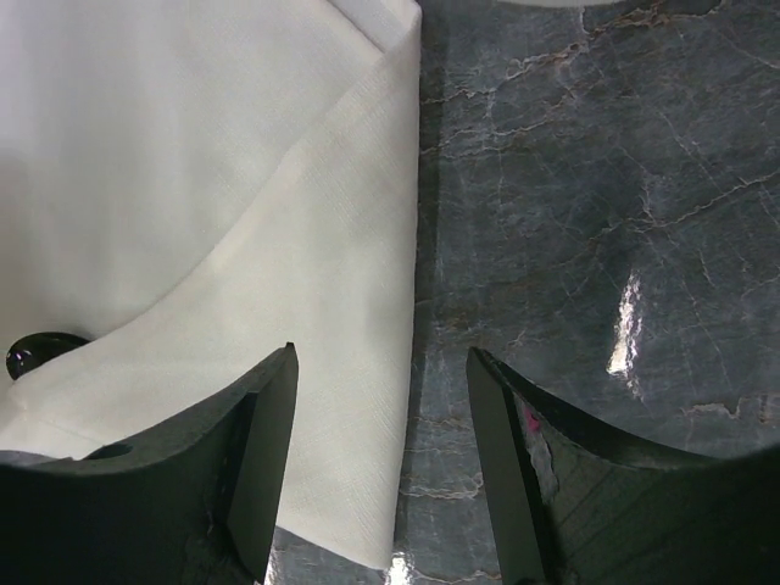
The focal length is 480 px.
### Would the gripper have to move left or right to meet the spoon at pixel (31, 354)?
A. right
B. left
B

